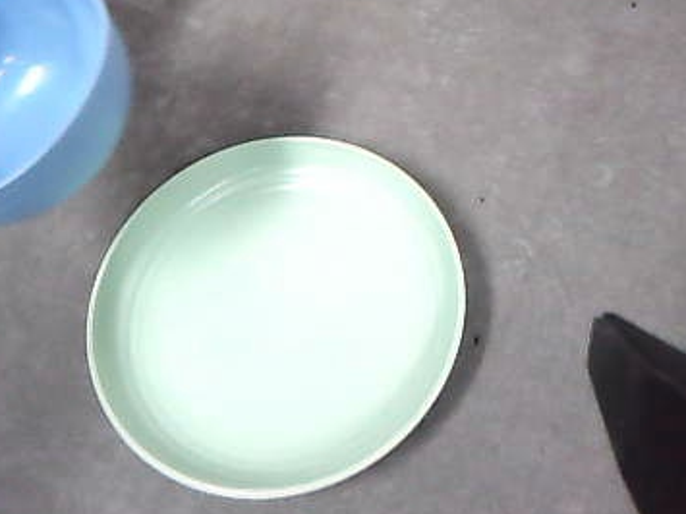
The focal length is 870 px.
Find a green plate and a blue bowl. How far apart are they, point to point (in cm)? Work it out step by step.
Green plate: at (277, 325), depth ≈ 46.1 cm
Blue bowl: at (6, 147), depth ≈ 45.3 cm
Difference in the image plane ≈ 16.9 cm
Depth difference = 46.1 - 45.3 = 0.8 cm
Total distance = √(difference in the image plane² + depth difference²) = √(16.9² + 0.8²) = 16.9 cm
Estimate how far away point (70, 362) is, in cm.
47.9
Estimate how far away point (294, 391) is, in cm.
43.9
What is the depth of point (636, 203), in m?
0.46
